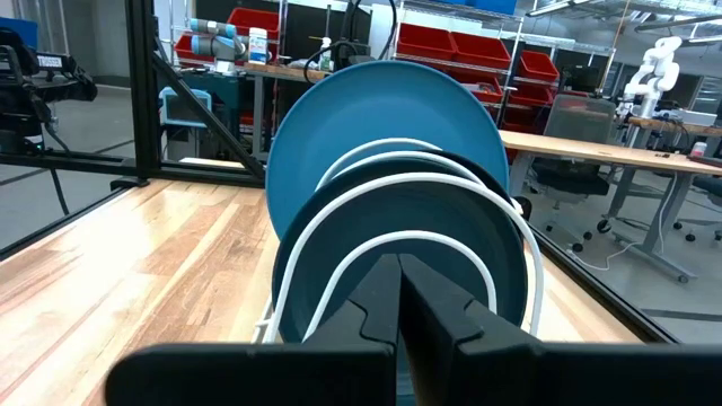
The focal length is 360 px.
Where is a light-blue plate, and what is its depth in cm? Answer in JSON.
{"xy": [387, 99], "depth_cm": 39.3}
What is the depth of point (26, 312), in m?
0.329
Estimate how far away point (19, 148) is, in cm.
65.3
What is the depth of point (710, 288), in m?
2.252
